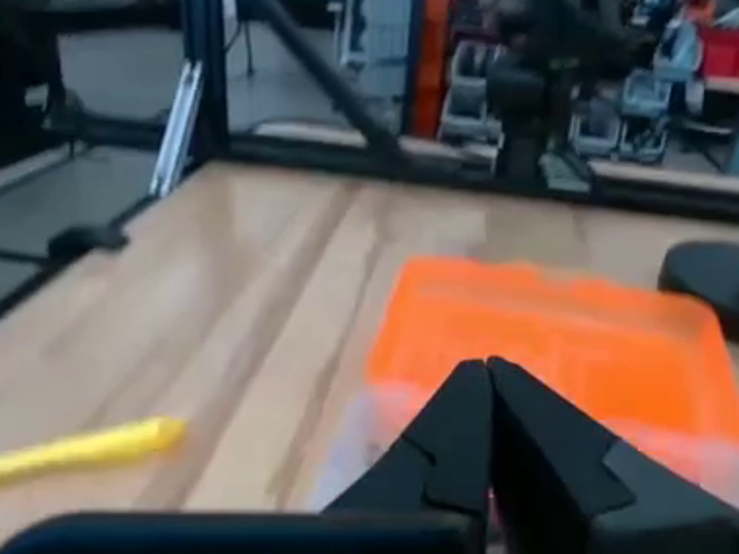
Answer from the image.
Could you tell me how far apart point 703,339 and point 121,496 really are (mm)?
354 mm
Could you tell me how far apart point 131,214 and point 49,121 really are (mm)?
280 mm
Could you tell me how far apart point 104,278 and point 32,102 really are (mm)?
404 mm
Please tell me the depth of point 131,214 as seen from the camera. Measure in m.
0.596 m
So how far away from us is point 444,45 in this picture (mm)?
2484 mm
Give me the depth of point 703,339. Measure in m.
0.396 m
